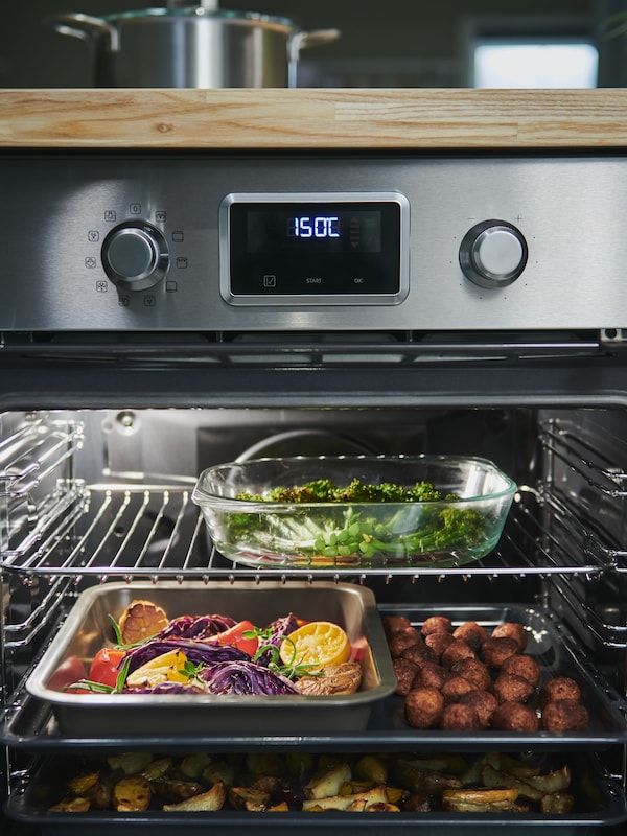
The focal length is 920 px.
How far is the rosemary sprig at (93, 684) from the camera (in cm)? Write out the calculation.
Edges: (67, 690), (129, 661)
Actual size ≈ 8.4 cm
Size in the image = √((129 − 67)² + (690 − 661)²) = 68 px
Depth = focal length × actual size / size in the image = 920 × 8.4 / 68 = 113.6 cm
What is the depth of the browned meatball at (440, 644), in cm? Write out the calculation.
Edges: (451, 633), (434, 656)
Actual size ≈ 3.9 cm
Size in the image = √((451 − 434)² + (656 − 633)²) = 29 px
Depth = focal length × actual size / size in the image = 920 × 3.9 / 29 = 123.7 cm
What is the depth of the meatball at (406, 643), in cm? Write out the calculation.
Edges: (389, 647), (420, 637)
Actual size ≈ 4.7 cm
Size in the image = √((420 − 389)² + (647 − 637)²) = 33 px
Depth = focal length × actual size / size in the image = 920 × 4.7 / 33 = 131.0 cm
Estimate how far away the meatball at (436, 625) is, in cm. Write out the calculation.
Edges: (421, 628), (451, 623)
Actual size ≈ 4.5 cm
Size in the image = √((451 − 421)² + (628 − 623)²) = 30 px
Depth = focal length × actual size / size in the image = 920 × 4.5 / 30 = 138.0 cm
